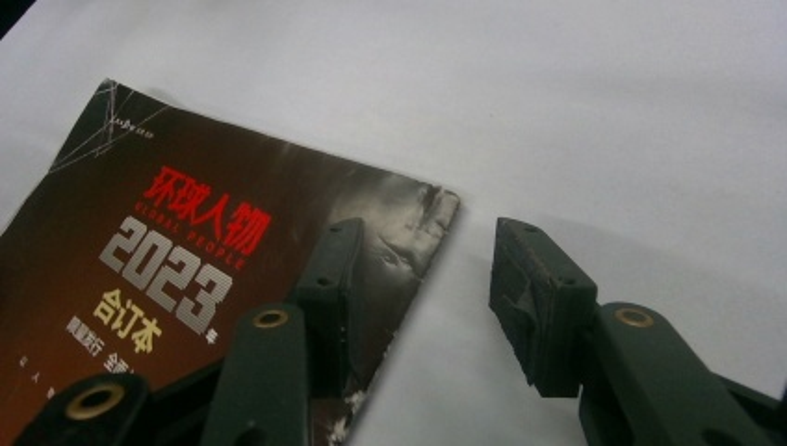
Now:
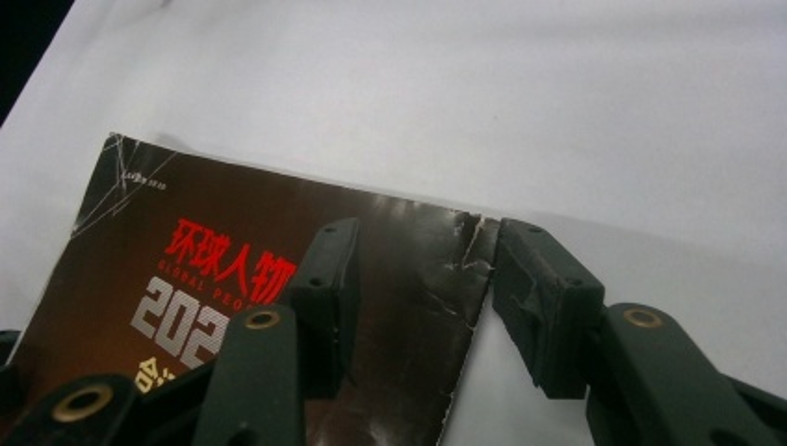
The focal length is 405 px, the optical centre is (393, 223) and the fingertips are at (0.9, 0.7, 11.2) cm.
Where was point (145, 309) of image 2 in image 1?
[116, 245]
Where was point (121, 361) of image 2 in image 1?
[85, 291]
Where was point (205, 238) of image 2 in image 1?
[185, 186]
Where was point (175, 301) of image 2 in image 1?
[147, 240]
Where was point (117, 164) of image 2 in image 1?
[108, 109]
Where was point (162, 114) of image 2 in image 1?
[161, 70]
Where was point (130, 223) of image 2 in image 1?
[112, 165]
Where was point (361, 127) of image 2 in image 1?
[361, 109]
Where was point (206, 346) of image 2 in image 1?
[175, 282]
